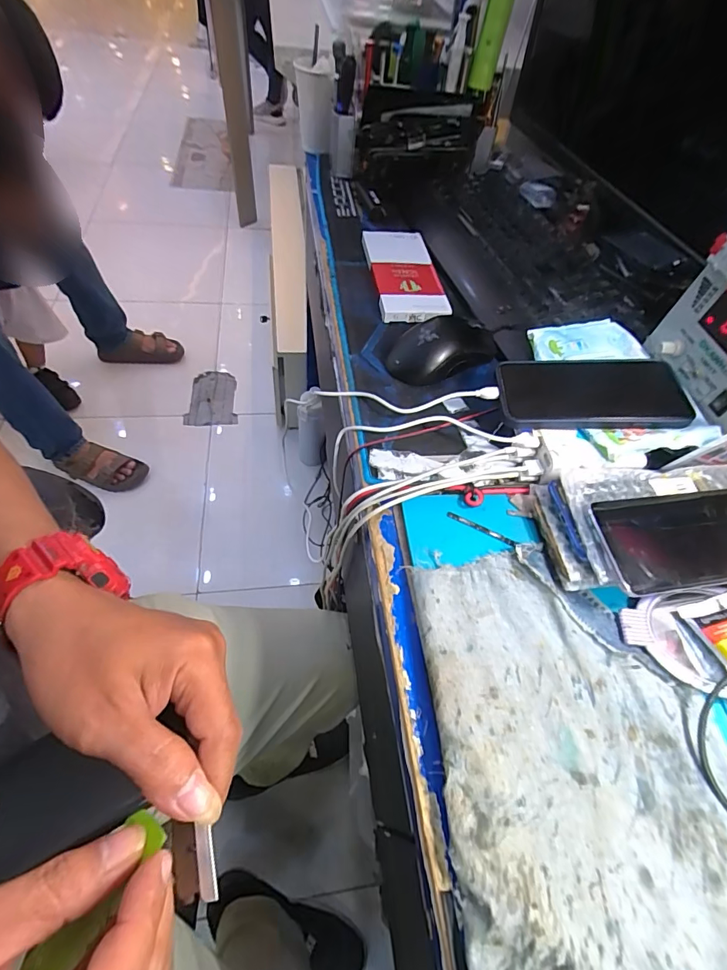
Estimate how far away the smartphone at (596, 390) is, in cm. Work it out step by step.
Edges: (498, 394), (686, 395)
True size parallel to the image plane ~ 16.9 cm
Apparent size = sqrt((686 - 498)**2 + (395 - 394)**2) = 188 px
Focal length ~ 440 px
Depth = focal length * true size / apparent size = 440 * 16.9 / 188 = 39.6 cm
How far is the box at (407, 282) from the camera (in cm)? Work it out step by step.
Edges: (394, 231), (418, 322)
True size parallel to the image plane ~ 12.0 cm
Apparent size = sqrt((418 - 394)**2 + (322 - 231)**2) = 94 px
Depth = focal length * true size / apparent size = 440 * 12.0 / 94 = 56.2 cm
